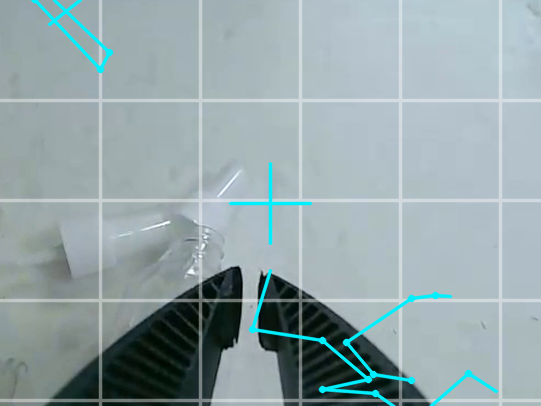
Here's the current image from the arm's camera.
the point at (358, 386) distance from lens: 3.6 in
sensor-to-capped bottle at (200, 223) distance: 8.6 in
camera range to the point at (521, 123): 11.9 in
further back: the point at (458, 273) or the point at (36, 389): the point at (458, 273)
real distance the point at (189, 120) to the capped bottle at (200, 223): 2.4 in
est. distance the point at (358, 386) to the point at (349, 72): 9.4 in
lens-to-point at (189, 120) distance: 9.9 in
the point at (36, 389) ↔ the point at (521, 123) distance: 11.5 in
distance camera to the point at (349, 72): 11.8 in
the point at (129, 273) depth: 7.8 in
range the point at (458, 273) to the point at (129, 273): 5.9 in
